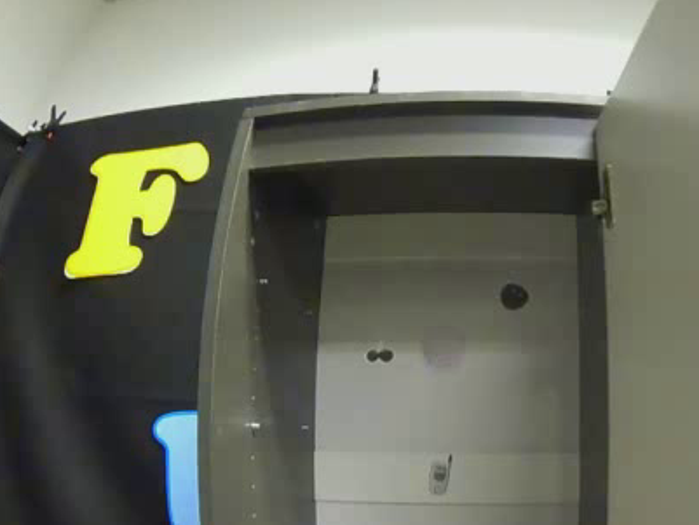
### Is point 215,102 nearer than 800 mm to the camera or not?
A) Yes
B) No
B) No

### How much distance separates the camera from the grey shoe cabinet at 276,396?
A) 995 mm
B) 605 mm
B) 605 mm

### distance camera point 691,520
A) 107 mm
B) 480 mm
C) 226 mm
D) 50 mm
C) 226 mm

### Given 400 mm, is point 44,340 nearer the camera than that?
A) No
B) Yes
A) No

